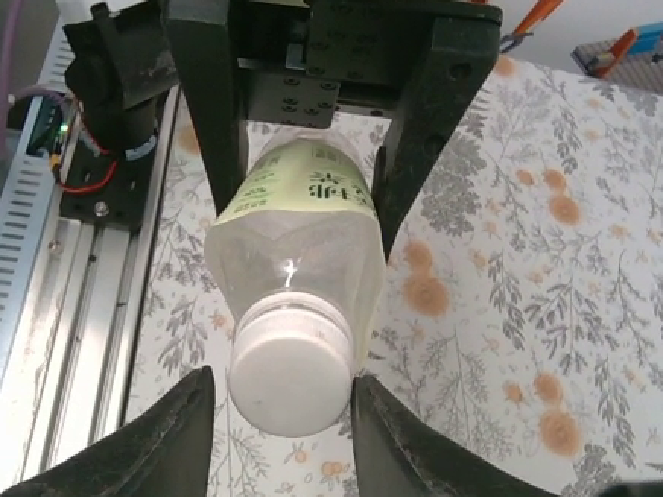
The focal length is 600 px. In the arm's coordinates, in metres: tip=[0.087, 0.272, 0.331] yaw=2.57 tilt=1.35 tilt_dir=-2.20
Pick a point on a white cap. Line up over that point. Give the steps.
White cap: pixel (291, 367)
Spot straight below the gripper: (281, 387)
Offset right in the picture ≈ -0.001 m
Offset up in the picture ≈ 0.001 m
Picture right, in the arm's axes = (cos(yaw), sin(yaw)) = (cos(2.57), sin(2.57)) = (-0.841, 0.541)
Picture up, in the arm's axes = (-sin(yaw), cos(yaw)) = (-0.541, -0.841)
Move = offset right × picture right + offset up × picture up = -0.001 × (-0.841, 0.541) + 0.001 × (-0.541, -0.841) = (0.000, -0.001) m
Target = tip + move = (0.087, 0.272) + (0.000, -0.001) = (0.087, 0.271) m
Distance to move = √(0.000² + (-0.001)²) = 0.001 m
Lined up already (within 0.02 m)? 0.001 < 0.02, so yes
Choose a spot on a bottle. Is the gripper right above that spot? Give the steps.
Bottle: pixel (294, 251)
Spot straight below the gripper: (281, 387)
Offset right in the picture ≈ 0.003 m
Offset up in the picture ≈ 0.039 m
Picture right, in the arm's axes = (cos(yaw), sin(yaw)) = (cos(2.57), sin(2.57)) = (-0.841, 0.541)
Picture up, in the arm's axes = (-sin(yaw), cos(yaw)) = (-0.541, -0.841)
Move = offset right × picture right + offset up × picture up = 0.003 × (-0.841, 0.541) + 0.039 × (-0.541, -0.841) = (-0.024, -0.031) m
Target = tip + move = (0.087, 0.272) + (-0.024, -0.031) = (0.063, 0.241) m
Distance to move = √((-0.024)² + (-0.031)²) = 0.039 m
Lined up (within 0.02 m)? 0.039 ≥ 0.02, so no
